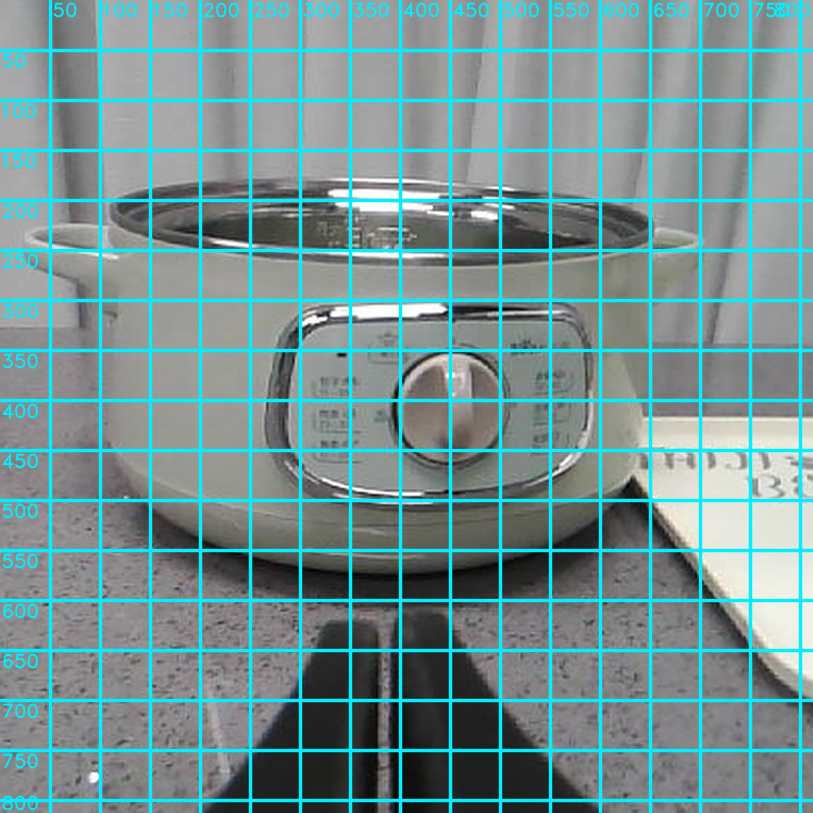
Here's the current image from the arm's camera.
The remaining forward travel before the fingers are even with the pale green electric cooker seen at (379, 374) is 231mm.
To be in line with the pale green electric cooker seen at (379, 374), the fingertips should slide 5mm right.
